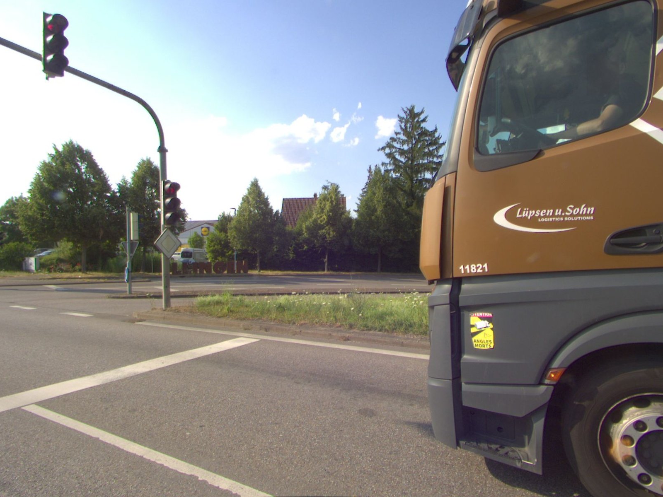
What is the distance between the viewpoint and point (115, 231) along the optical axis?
2987cm

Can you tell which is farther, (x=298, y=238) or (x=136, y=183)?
(x=298, y=238)

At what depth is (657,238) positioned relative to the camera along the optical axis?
2.22 meters

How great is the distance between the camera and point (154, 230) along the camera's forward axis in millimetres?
33222

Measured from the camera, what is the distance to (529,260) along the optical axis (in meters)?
2.56

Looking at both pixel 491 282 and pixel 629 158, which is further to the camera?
pixel 491 282

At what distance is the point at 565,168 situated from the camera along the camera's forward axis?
2.45 meters

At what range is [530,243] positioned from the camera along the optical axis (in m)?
2.57

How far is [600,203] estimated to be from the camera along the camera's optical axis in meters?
2.37

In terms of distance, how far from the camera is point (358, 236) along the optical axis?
3951 cm

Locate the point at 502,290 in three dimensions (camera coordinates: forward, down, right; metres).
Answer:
(2.60, 0.25, 1.07)

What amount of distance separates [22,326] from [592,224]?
10.6 meters

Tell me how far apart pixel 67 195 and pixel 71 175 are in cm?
146

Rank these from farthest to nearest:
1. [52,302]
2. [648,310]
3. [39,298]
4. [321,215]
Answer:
[321,215] → [39,298] → [52,302] → [648,310]

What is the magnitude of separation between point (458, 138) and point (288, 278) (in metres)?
30.1

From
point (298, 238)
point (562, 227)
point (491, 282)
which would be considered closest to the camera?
point (562, 227)

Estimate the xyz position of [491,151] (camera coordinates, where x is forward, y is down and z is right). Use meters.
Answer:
(2.71, -0.60, 1.03)

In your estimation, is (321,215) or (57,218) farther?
(321,215)

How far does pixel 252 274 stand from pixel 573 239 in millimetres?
33673

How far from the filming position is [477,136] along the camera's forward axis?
2673 millimetres

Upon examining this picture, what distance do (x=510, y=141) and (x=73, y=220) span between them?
33.3 metres

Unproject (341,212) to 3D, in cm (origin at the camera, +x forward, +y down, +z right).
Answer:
(4061, -346, 91)

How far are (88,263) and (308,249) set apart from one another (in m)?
20.9
